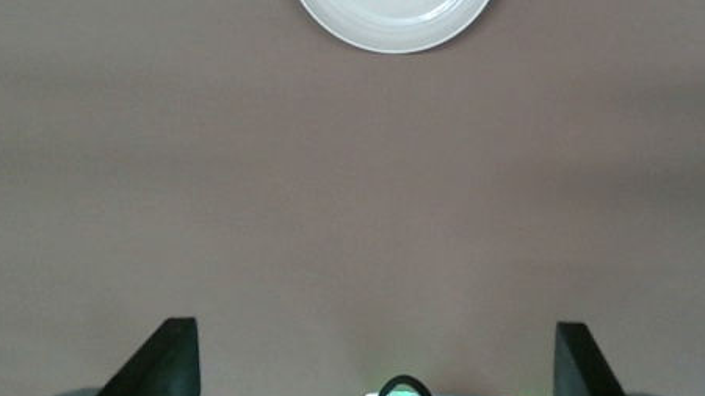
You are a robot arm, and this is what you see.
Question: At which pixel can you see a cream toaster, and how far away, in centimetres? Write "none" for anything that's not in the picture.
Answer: none

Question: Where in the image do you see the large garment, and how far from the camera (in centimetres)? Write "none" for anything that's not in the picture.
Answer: none

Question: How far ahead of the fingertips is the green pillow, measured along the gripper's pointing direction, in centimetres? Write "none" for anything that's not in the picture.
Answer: none

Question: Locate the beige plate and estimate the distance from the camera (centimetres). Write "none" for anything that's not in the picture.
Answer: (x=342, y=5), 56.6 cm

